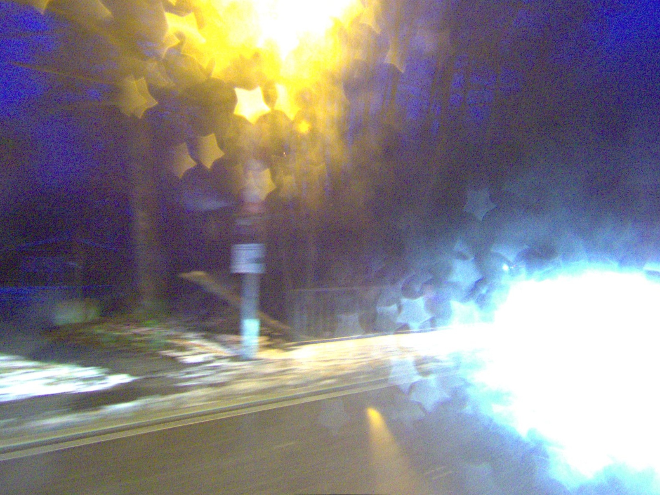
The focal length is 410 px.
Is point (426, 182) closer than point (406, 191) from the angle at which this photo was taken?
Yes

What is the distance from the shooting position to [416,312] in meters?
8.08

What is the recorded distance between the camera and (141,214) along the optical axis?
9.08 metres

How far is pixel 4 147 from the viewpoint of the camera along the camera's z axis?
31.7 feet

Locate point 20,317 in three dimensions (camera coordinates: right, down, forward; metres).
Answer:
(-7.74, 1.69, 10.42)

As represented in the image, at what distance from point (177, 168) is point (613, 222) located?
1993cm

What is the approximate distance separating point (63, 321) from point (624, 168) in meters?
31.5

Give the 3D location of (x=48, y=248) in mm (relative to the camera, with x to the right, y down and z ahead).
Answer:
(-21377, 105, 31639)

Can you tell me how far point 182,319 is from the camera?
924cm

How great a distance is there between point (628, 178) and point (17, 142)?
29910mm

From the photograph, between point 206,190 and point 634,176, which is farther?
point 634,176

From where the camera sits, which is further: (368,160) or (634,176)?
(634,176)

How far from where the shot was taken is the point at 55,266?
31544 millimetres

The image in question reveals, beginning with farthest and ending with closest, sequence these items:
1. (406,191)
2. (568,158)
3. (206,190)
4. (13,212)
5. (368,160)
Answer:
1. (13,212)
2. (406,191)
3. (206,190)
4. (568,158)
5. (368,160)

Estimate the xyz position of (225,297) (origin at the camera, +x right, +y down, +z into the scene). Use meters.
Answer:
(-2.15, 0.98, 8.45)

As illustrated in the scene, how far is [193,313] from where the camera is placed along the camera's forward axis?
10467mm

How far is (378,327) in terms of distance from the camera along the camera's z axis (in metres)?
21.1

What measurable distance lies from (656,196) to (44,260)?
46841 millimetres

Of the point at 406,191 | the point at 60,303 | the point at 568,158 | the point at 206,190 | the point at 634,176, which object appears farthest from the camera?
the point at 634,176

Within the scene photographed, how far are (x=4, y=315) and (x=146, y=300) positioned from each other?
4.53 m

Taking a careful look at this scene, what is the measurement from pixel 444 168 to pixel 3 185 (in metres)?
27.9

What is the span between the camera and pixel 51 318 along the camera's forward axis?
8.64m

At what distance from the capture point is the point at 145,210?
9.14m
